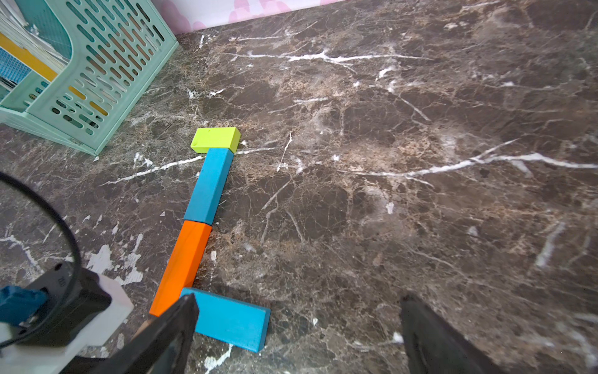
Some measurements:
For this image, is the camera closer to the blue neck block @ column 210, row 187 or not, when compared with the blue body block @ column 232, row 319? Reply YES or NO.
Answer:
NO
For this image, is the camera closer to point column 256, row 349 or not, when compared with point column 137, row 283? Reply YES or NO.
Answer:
YES
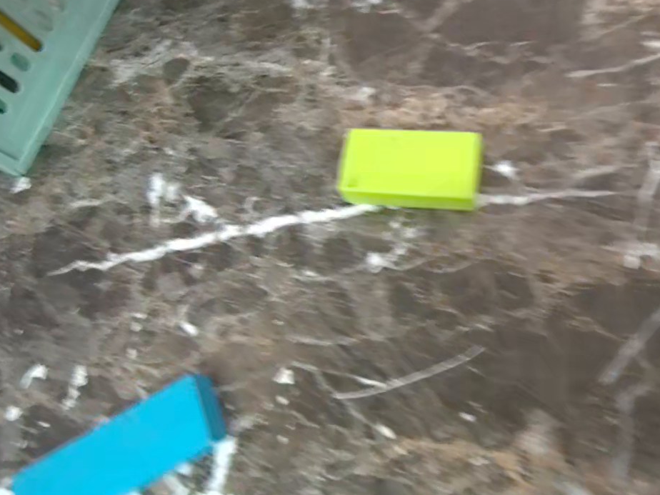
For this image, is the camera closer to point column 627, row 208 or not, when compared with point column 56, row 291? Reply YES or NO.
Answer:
YES
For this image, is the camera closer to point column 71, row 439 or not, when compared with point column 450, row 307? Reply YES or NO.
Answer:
NO
